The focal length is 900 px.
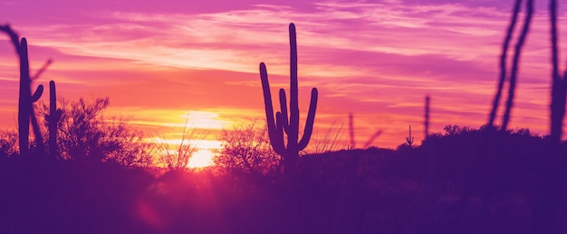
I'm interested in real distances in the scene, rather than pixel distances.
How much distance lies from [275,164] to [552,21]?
1622 cm

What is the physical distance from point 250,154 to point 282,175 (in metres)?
2.06

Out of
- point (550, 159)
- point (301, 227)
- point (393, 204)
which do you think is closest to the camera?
point (550, 159)

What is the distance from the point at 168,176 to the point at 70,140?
3.44m

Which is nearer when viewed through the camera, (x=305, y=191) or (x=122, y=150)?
(x=305, y=191)

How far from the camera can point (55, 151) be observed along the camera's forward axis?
25859 millimetres

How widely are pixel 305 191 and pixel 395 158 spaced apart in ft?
64.6

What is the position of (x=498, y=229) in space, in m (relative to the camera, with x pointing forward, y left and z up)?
(21.55, -5.17, -2.69)

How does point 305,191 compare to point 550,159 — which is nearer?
point 550,159

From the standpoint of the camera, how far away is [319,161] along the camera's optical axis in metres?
24.5

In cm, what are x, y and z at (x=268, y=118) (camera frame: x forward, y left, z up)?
(2459, 41, -4)

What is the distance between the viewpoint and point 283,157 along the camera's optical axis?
25047 mm

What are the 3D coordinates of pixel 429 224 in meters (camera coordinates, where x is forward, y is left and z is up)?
(20.67, -3.37, -2.48)

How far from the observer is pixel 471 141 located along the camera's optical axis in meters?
40.8

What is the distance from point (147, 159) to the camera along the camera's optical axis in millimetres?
28656

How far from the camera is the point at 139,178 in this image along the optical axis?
25.8m

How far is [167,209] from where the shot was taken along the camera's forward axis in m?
22.5

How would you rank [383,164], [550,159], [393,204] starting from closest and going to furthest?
[550,159]
[393,204]
[383,164]

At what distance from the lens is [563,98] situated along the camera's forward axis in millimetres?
10273

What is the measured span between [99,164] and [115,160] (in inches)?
75.2

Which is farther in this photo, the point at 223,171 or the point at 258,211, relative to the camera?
the point at 223,171

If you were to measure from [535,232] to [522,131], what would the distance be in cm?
3381

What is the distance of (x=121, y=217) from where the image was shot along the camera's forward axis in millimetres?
21797
